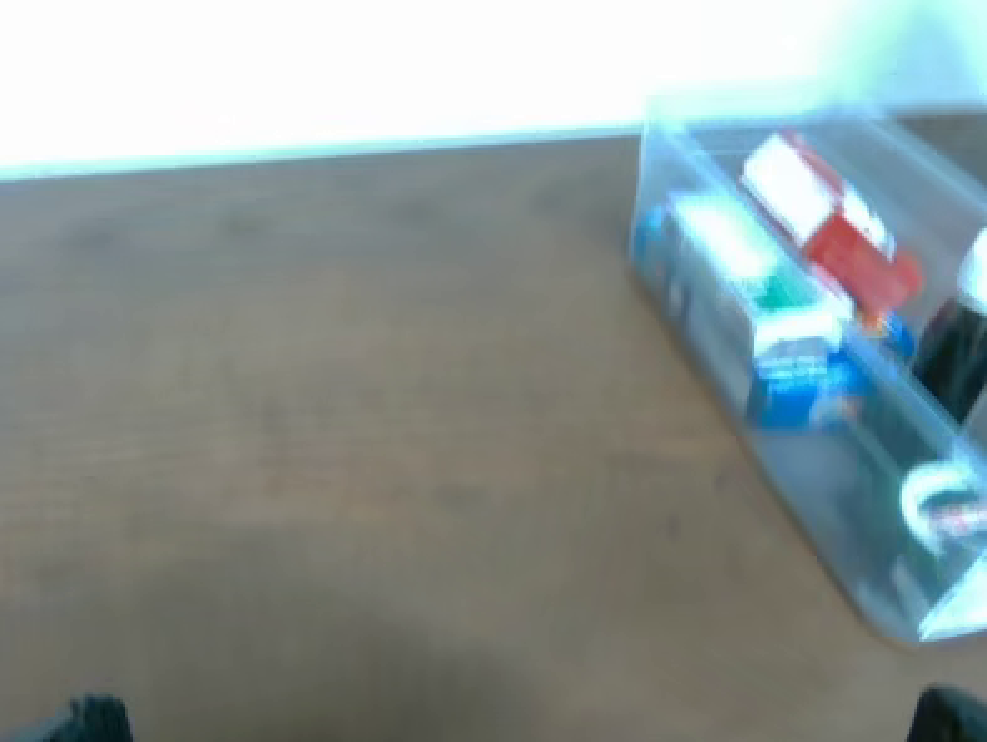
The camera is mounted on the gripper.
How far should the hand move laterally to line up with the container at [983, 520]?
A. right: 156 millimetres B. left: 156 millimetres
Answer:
A
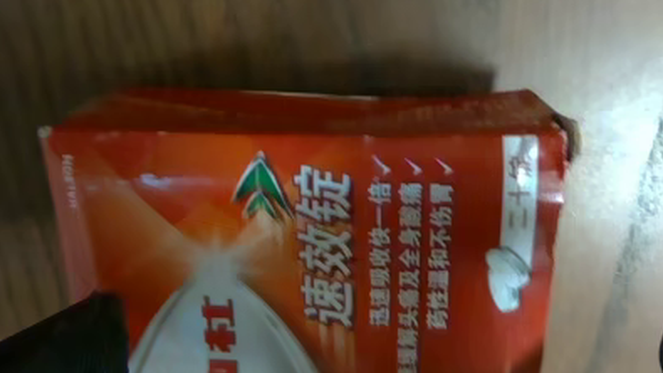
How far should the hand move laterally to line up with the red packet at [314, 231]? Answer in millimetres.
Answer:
Left: 13 millimetres.
